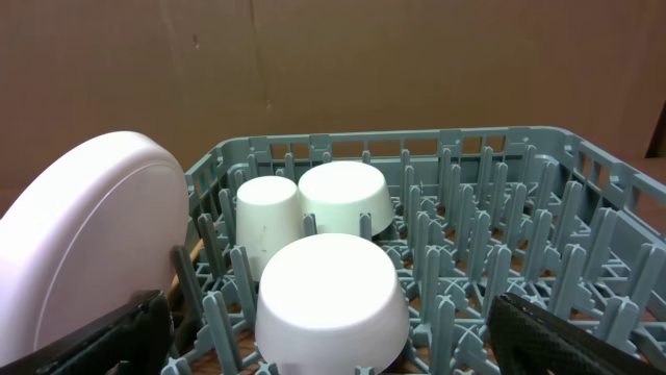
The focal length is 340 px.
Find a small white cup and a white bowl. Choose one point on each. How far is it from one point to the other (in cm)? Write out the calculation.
Small white cup: pixel (269, 213), depth ≈ 29.9 cm
White bowl: pixel (331, 327), depth ≈ 20.0 cm
Difference across the image ≈ 8.1 cm
Depth difference = 29.9 - 20.0 = 9.9 cm
Total distance = √(difference across the image² + depth difference²) = √(8.1² + 9.9²) = 12.8 cm
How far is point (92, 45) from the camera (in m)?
0.554
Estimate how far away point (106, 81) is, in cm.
58.0
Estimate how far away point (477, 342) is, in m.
0.250
